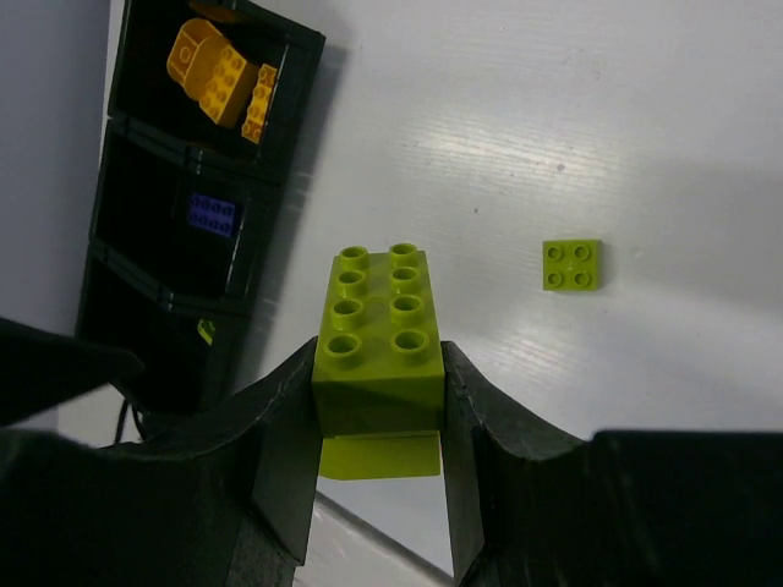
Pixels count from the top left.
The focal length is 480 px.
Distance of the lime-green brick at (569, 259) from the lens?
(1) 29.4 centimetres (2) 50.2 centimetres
1
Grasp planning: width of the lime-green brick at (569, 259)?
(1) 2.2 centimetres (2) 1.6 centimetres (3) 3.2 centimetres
3
